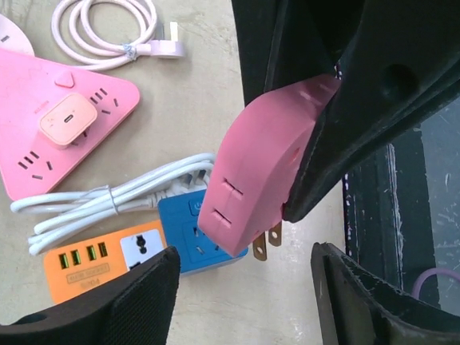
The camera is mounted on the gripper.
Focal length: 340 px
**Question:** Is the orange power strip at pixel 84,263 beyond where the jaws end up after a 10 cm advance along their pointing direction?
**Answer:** no

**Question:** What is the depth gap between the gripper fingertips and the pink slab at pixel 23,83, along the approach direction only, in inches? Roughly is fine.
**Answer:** approximately 7 in

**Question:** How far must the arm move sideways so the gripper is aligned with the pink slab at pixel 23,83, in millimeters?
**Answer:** 202 mm left

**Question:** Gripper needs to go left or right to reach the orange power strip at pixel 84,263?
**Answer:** left

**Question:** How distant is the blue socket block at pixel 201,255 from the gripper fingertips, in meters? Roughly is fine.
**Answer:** approximately 0.12 m

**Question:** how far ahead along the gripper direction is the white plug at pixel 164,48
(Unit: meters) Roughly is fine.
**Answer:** approximately 0.27 m

